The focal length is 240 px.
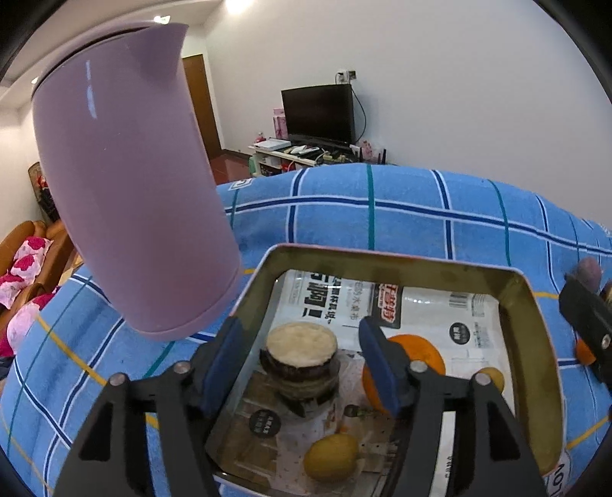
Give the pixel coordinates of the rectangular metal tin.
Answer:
(531, 302)

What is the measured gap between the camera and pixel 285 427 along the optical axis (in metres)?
0.111

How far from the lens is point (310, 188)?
230 mm

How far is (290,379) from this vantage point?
0.336 feet

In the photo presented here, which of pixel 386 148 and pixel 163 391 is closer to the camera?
pixel 163 391

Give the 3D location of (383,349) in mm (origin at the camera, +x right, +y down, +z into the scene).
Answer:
(33, 35, 85)

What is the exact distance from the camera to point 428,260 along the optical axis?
0.468ft

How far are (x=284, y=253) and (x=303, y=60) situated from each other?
2.108 m

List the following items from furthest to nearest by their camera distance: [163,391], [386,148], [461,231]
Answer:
[386,148] → [461,231] → [163,391]

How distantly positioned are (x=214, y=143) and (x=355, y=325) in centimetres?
436.7

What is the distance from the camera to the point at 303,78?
5.106ft

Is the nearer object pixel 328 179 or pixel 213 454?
pixel 213 454

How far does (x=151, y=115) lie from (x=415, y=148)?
1.480 meters

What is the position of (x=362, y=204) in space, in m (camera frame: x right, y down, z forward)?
(0.059, -0.054, 0.211)

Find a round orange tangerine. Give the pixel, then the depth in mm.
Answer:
(416, 350), 104 mm

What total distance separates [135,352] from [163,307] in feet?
0.199

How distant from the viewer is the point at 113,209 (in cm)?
9.9

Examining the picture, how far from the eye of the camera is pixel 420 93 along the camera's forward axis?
3.079 ft

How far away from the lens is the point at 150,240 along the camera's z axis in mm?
122
